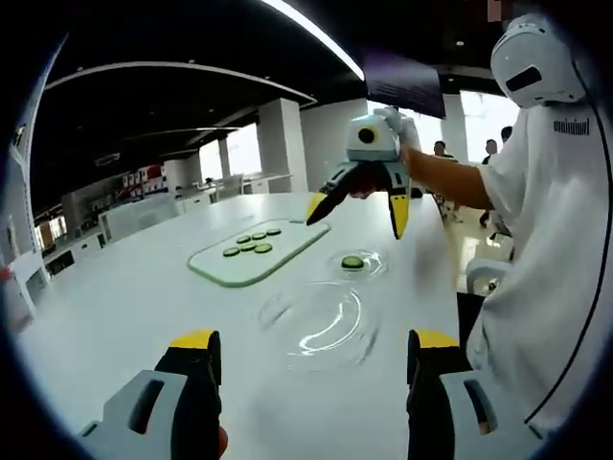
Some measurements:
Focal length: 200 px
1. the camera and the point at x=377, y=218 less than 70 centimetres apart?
yes
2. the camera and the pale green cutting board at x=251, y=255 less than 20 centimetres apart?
no
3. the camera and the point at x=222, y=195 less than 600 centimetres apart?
yes
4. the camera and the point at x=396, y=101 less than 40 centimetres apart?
no
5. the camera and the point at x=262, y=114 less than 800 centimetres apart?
yes
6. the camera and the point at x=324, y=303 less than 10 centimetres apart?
no
